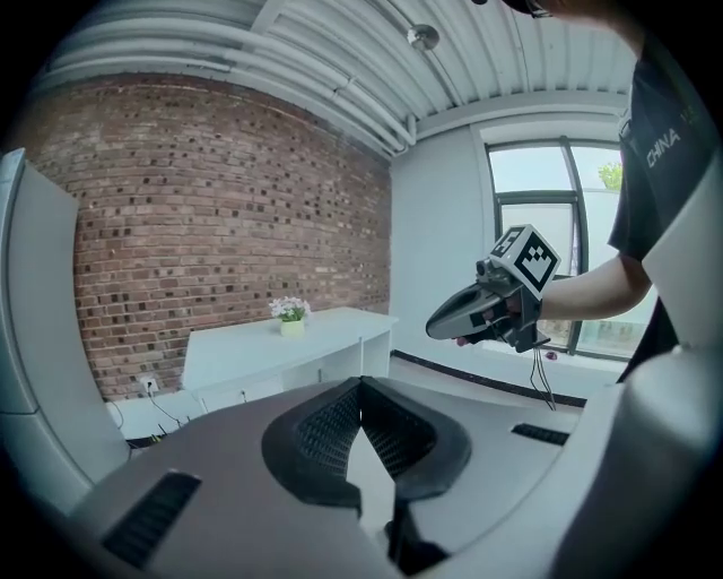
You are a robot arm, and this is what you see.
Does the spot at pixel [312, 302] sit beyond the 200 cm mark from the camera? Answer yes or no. No.
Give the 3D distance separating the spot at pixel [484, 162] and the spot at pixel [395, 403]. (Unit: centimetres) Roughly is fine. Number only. 213
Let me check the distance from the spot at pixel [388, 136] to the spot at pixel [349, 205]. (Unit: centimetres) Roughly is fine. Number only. 86
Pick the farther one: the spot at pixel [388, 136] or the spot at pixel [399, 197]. spot at pixel [399, 197]
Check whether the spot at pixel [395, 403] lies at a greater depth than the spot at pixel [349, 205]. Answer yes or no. No.
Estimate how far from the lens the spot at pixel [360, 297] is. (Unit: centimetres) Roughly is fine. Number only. 183
